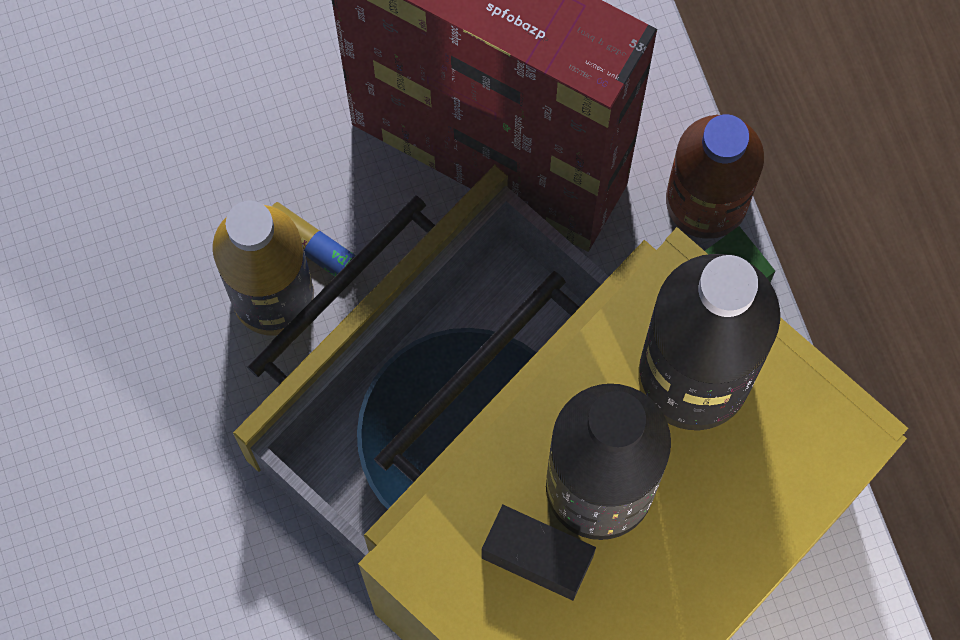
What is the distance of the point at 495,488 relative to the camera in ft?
4.571

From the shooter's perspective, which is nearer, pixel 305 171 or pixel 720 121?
pixel 720 121

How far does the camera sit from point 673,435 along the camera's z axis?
1.401m

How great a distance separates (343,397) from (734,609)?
0.365 meters

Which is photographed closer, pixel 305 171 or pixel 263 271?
pixel 263 271

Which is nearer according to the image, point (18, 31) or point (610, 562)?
point (610, 562)

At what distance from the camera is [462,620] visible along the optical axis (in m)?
1.373

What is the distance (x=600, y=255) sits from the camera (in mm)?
1665

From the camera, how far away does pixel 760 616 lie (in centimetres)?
159.9

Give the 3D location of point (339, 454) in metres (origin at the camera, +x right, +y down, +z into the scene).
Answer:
(-0.098, 0.093, 1.615)

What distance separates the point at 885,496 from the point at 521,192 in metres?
0.780

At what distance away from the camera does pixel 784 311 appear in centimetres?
165.5

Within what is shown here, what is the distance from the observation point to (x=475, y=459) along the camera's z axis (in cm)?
139.8

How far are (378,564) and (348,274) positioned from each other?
27.9cm

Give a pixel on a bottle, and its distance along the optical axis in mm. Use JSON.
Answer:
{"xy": [714, 176], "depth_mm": 1564}

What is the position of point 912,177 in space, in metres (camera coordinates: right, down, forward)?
(0.435, -0.143, 2.342)

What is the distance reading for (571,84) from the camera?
138.0 cm

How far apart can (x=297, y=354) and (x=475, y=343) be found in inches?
5.34
